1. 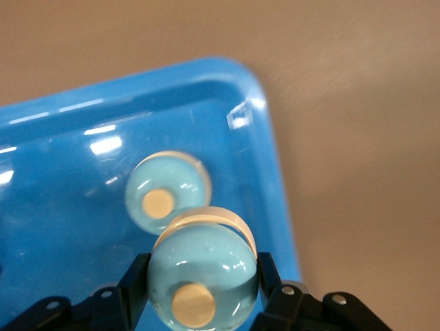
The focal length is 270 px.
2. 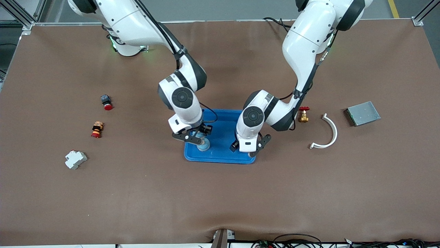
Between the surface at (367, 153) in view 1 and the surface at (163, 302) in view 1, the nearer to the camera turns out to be the surface at (163, 302) in view 1.
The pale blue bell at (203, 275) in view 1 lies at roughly 0.12 metres from the camera.
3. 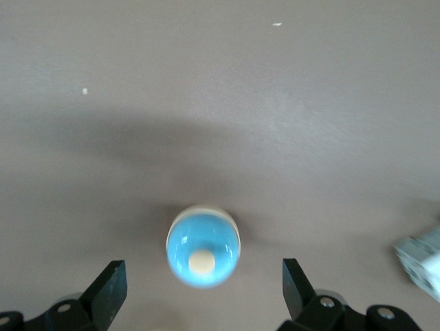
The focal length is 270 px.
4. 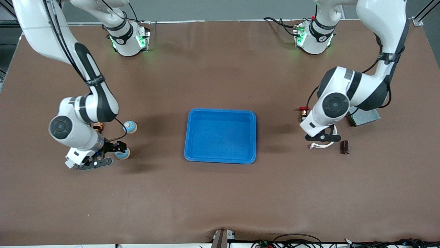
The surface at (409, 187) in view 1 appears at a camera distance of 0.21 metres.
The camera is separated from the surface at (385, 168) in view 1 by 0.21 metres.
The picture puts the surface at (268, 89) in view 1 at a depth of 0.20 metres.
